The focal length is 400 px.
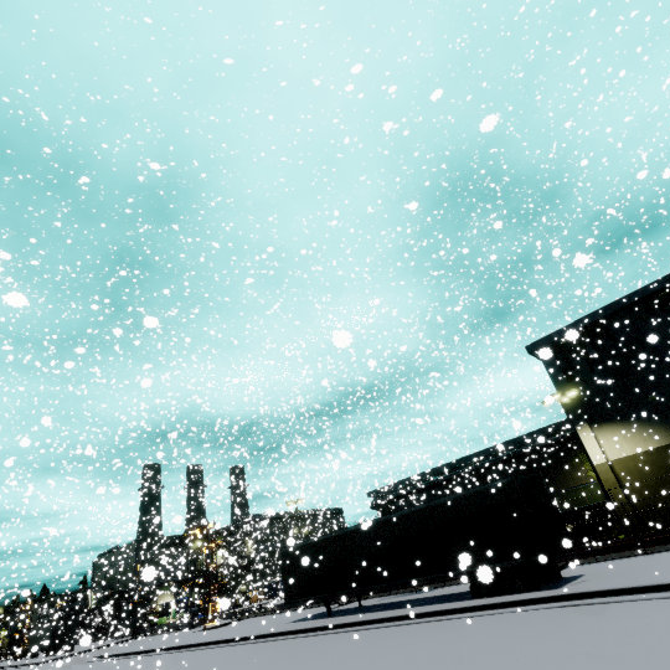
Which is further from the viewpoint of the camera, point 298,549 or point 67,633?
point 67,633

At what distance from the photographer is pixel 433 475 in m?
48.5

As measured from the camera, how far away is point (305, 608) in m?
29.1

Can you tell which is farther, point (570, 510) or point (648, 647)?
point (570, 510)

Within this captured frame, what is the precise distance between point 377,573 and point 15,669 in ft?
164

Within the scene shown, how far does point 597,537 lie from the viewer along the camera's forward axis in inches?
1032

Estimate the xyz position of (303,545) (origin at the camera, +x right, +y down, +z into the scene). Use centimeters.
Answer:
(-172, 1178, 2141)

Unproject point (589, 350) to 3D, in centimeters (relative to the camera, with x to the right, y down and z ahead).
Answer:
(2060, 142, 3128)

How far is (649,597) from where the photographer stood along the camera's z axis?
30.5 feet

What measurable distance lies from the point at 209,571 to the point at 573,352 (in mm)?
38751

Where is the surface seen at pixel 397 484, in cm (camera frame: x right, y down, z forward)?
(843, 2015, 5137)

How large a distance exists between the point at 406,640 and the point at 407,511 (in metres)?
6.02

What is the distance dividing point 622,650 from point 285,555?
62.8ft

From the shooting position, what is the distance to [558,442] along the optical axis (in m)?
38.5

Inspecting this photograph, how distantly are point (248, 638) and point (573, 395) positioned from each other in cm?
2832

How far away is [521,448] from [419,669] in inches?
1493

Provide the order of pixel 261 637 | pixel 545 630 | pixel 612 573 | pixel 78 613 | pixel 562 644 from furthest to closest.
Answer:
pixel 78 613, pixel 261 637, pixel 612 573, pixel 545 630, pixel 562 644

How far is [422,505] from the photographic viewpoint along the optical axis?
16.6 meters

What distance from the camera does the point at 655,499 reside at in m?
25.9

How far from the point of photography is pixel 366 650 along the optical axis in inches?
438

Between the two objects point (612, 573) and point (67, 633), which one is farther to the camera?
point (67, 633)

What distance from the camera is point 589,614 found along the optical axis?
9.26m

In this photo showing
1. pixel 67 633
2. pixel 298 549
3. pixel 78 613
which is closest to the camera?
pixel 298 549
